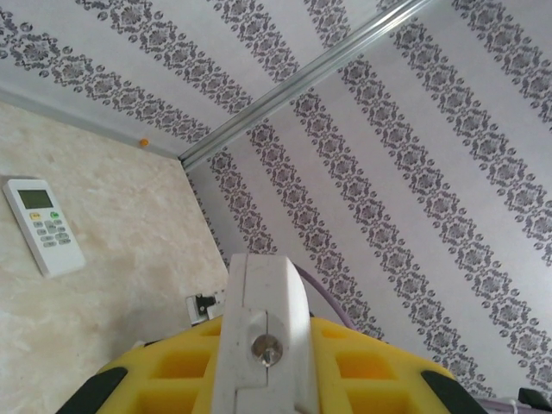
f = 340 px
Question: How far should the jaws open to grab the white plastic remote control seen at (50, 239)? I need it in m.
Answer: 0.053 m.

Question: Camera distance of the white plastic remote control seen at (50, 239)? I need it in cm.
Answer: 41.3 cm.

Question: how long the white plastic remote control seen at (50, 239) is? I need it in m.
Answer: 0.130 m.

